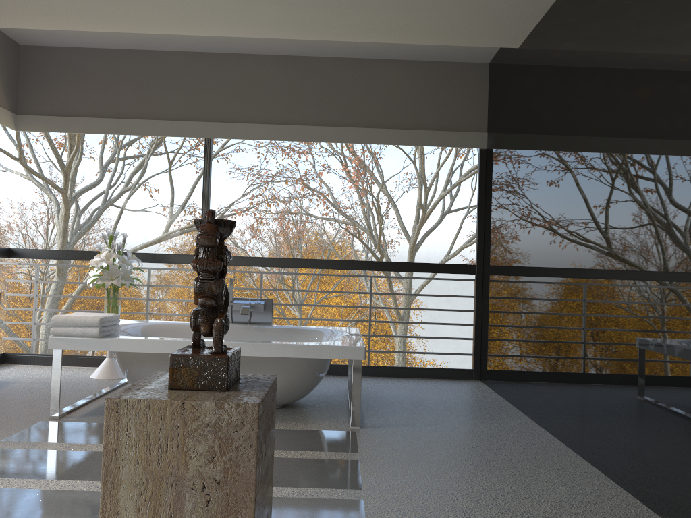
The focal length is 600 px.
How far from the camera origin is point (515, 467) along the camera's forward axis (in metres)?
3.04

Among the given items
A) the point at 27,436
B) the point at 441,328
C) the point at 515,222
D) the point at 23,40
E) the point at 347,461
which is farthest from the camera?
the point at 441,328

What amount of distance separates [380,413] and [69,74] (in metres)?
4.26

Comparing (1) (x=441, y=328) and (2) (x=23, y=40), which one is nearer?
(2) (x=23, y=40)

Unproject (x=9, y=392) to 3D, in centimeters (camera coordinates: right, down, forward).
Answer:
(-244, 102, 434)

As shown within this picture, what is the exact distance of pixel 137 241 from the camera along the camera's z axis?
7491 millimetres

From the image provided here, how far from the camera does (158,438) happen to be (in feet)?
3.68

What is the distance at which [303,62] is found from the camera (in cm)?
566

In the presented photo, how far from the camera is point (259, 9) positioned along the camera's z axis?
4195mm

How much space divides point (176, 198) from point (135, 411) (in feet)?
22.0

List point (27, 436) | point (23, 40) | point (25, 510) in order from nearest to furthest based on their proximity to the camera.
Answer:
point (25, 510), point (27, 436), point (23, 40)

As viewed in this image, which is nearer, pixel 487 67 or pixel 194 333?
pixel 194 333

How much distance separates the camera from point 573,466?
3083mm

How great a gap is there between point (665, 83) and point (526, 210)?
6.21 ft

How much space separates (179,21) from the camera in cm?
445

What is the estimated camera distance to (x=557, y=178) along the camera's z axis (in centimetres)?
377

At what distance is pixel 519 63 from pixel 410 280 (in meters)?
14.1

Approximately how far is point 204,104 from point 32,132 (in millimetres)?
3851

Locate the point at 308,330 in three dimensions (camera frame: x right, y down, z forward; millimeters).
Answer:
(-302, 628, 4825)

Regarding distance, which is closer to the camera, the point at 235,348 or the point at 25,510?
the point at 235,348

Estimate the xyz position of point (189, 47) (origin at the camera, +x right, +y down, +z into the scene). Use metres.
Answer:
(-1.45, -1.91, 5.56)

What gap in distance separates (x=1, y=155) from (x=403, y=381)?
19.2ft

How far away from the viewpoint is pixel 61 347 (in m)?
3.68
